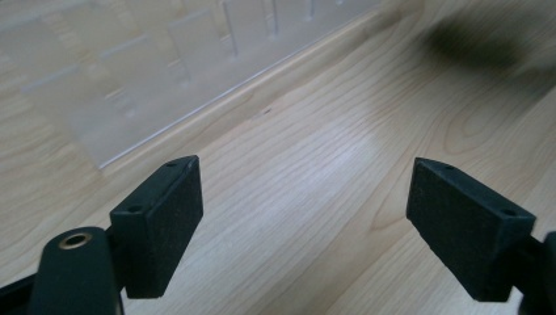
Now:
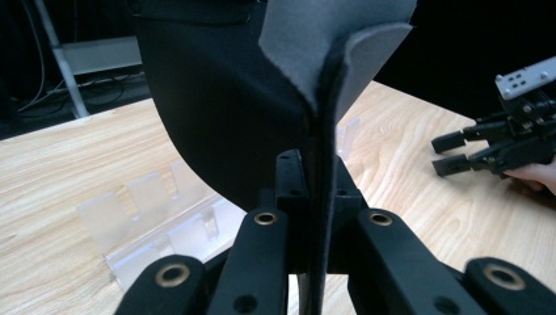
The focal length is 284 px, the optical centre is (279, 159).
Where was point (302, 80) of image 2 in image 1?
moved
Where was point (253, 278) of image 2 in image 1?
on the gripper
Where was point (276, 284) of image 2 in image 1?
on the gripper
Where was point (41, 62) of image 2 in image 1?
out of view
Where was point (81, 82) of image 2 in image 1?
out of view
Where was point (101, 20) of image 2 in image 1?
out of view
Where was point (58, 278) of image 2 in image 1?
[17, 138]
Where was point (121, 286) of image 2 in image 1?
[83, 144]
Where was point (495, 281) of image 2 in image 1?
on the gripper
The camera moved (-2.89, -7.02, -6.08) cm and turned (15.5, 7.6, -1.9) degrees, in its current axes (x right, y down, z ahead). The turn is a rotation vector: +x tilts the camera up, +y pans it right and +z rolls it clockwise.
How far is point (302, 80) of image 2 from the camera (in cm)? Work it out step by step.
Match in image 1: it moved, so can't triangulate
Estimated depth ≈ 5.9 cm
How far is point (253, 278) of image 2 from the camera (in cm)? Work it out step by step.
Match in image 1: it moves with the camera, so can't triangulate
Estimated depth ≈ 5.3 cm
